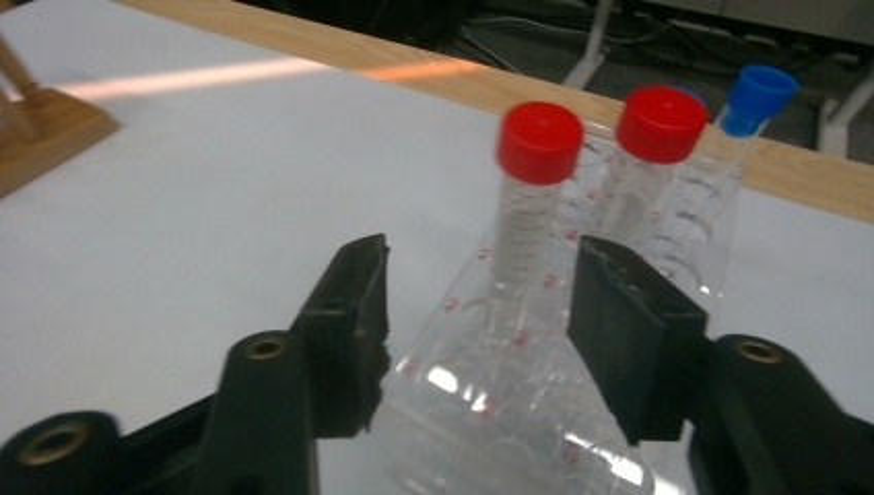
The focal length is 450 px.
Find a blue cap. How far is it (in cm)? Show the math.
Position in the image: (765, 87)
Edges: (733, 91), (775, 112)
Apparent size = √((775 − 733)² + (112 − 91)²) = 47 px
Real size ≈ 1.5 cm
Distance = focal length × real size / apparent size = 450 × 1.5 / 47 = 14.4 cm
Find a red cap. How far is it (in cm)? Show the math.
Position in the image: (541, 128)
Edges: (530, 181), (549, 103)
Apparent size = √((549 − 530)² + (181 − 103)²) = 80 px
Real size ≈ 2.1 cm
Distance = focal length × real size / apparent size = 450 × 2.1 / 80 = 11.8 cm
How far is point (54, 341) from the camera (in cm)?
21.3
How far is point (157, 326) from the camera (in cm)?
21.7
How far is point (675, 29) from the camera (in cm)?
175.7
